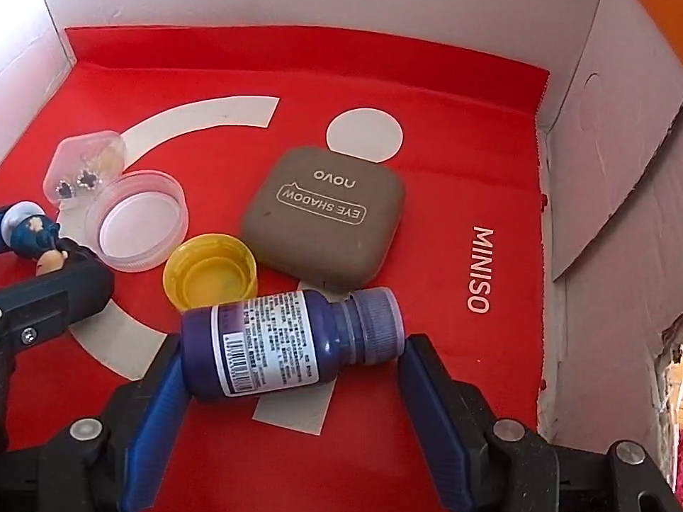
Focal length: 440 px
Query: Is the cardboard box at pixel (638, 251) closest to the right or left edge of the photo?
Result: right
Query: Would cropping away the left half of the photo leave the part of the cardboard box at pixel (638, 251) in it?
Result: yes
